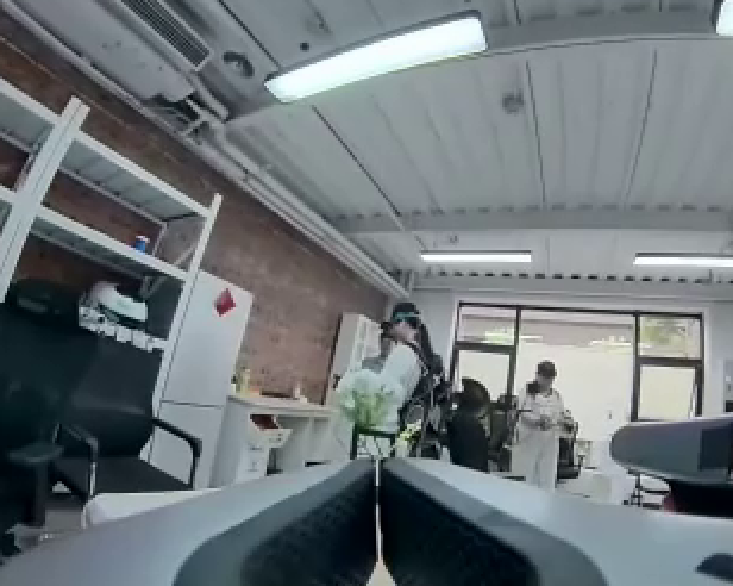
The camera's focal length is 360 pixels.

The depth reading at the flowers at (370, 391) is 0.89 m.
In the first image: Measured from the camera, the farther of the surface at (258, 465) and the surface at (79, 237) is the surface at (258, 465).
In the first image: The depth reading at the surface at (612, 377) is 4.02 m.
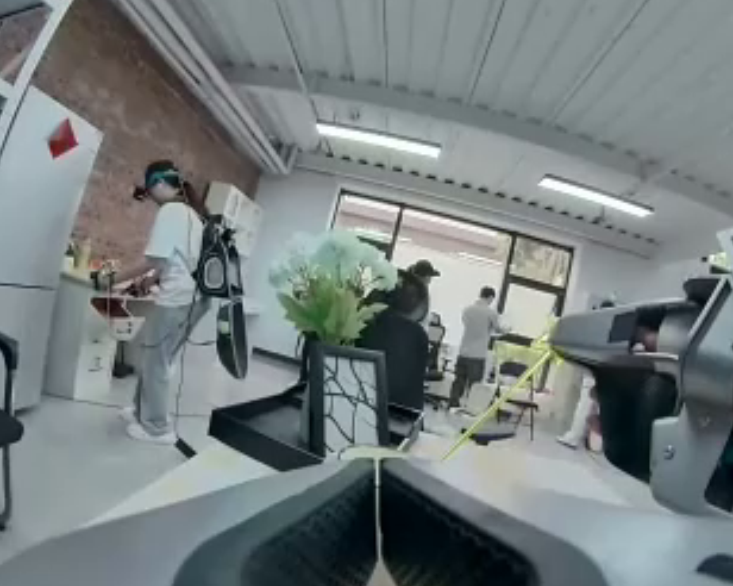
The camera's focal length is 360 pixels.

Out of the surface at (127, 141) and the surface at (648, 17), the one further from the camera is the surface at (127, 141).
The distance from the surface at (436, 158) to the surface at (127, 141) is 3.17 m.
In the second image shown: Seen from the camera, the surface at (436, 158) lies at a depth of 4.01 m.
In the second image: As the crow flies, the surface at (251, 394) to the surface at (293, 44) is 2.95 m.
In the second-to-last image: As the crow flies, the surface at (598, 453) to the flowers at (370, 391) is 4.40 m.
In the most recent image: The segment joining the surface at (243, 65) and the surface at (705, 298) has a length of 3.77 m.
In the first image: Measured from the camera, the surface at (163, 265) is 1.89 m away.
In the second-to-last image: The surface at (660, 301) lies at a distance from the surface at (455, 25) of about 4.42 m.
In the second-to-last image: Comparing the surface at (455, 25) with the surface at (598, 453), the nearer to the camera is the surface at (455, 25).
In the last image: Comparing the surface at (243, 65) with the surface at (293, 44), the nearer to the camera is the surface at (293, 44).
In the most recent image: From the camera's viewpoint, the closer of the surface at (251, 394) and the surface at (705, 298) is the surface at (705, 298).
